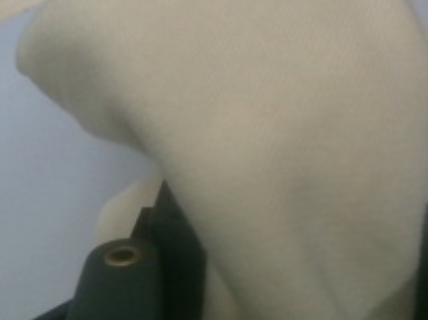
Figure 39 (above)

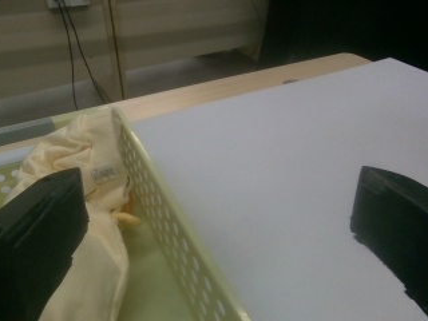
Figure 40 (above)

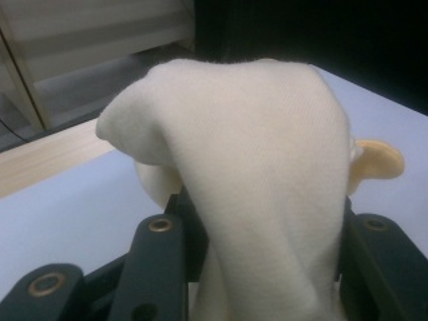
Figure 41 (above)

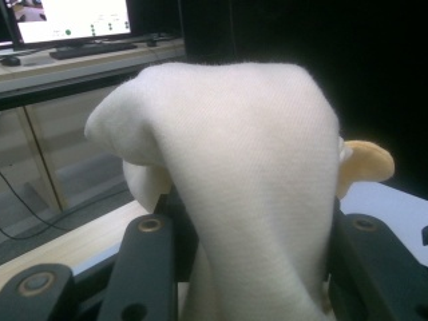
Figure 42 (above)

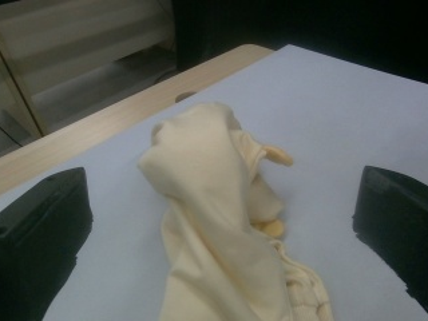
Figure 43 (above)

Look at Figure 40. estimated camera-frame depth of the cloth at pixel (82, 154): 24 centimeters.
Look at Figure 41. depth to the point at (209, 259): 8 centimeters.
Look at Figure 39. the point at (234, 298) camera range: 7 centimeters.
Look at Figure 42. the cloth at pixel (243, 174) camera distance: 7 centimeters.
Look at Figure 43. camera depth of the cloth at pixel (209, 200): 18 centimeters.
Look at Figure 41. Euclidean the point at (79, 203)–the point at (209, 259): 24 centimeters.
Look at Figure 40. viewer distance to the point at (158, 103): 49 centimeters.
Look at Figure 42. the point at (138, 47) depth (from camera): 158 centimeters.
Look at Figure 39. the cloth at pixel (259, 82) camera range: 7 centimeters.
